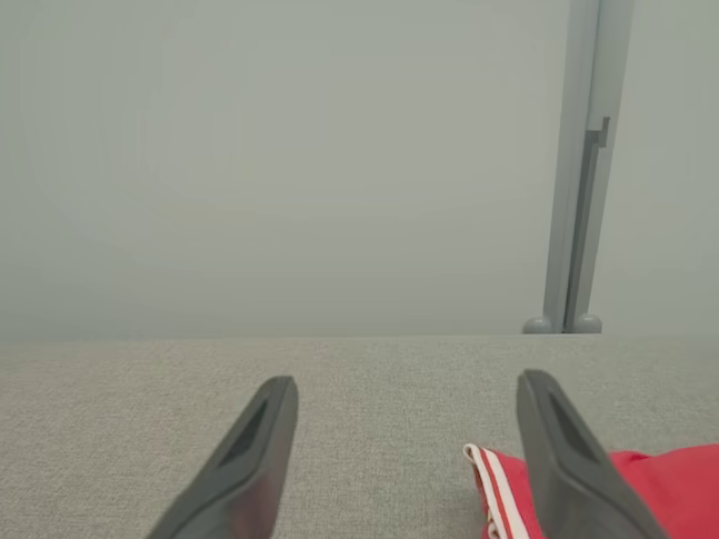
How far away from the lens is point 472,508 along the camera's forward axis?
27.8 centimetres

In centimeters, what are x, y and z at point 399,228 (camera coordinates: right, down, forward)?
(5.2, -5.1, 69.3)

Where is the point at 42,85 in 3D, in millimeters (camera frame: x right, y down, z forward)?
(-352, -205, 635)

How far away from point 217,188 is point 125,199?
0.380 ft

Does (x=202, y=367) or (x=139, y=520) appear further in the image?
(x=202, y=367)

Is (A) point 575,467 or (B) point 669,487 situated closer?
(A) point 575,467

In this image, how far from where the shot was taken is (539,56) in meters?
0.604

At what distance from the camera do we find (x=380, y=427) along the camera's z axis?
345 mm

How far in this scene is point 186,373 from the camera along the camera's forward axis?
420mm

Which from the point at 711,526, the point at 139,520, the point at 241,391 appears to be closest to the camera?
the point at 711,526

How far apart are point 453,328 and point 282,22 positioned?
0.431 m

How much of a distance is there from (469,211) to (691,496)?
489 mm

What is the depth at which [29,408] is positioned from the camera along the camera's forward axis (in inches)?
15.23

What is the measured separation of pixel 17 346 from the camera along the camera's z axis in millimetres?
498

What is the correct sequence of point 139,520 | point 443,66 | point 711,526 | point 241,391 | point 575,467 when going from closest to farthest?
point 575,467 < point 711,526 < point 139,520 < point 241,391 < point 443,66

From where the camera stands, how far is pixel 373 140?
2.136ft

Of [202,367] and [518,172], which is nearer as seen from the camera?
[202,367]

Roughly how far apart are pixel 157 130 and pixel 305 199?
0.608 ft

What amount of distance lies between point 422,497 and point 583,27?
536mm

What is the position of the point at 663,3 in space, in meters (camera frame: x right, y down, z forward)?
(0.331, -0.290, 0.577)

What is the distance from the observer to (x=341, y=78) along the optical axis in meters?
0.625

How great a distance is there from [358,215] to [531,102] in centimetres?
24.4

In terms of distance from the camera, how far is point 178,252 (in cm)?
72.3
